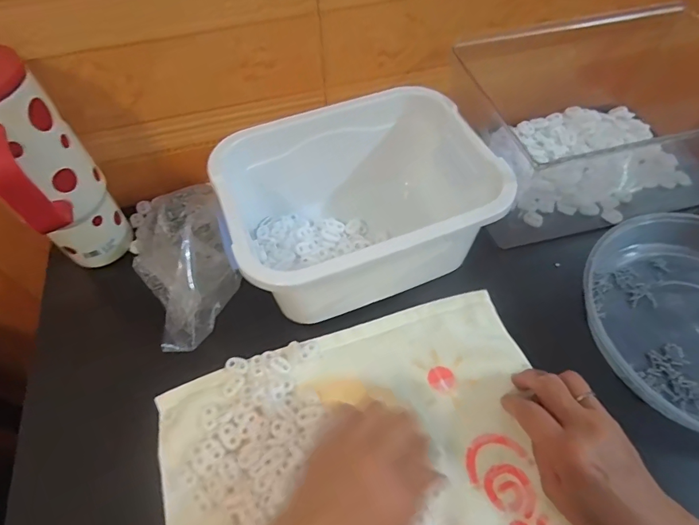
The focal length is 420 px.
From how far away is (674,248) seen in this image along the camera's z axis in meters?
0.453

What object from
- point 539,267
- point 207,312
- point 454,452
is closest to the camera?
point 454,452

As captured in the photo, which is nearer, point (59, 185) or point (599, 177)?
point (59, 185)

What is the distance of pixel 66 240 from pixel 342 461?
369 millimetres

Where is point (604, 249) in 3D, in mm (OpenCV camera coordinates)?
(257, -14, 419)

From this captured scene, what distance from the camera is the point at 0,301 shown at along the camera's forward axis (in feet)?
1.925

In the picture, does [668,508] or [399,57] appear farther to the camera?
[399,57]

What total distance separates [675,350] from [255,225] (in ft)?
1.456

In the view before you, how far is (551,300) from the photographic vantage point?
1.426ft

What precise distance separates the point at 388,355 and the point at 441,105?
260 mm

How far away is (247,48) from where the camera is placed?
0.423 metres

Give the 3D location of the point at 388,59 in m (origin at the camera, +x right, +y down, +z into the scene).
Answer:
(0.044, -0.229, 0.468)

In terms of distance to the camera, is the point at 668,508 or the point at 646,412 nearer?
the point at 668,508

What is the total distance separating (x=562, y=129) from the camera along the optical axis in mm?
538

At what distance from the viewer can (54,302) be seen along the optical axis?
0.444 metres

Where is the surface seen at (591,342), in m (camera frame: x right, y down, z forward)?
(0.235, 0.078, 0.404)

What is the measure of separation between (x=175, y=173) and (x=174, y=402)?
29.2cm

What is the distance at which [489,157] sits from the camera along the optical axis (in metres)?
0.386

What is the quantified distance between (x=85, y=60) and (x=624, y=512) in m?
0.558

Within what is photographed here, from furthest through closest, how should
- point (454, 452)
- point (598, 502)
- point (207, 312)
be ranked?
point (207, 312), point (454, 452), point (598, 502)

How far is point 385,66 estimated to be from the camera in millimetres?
473

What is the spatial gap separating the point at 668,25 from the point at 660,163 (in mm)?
169

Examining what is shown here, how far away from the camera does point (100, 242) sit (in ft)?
1.468
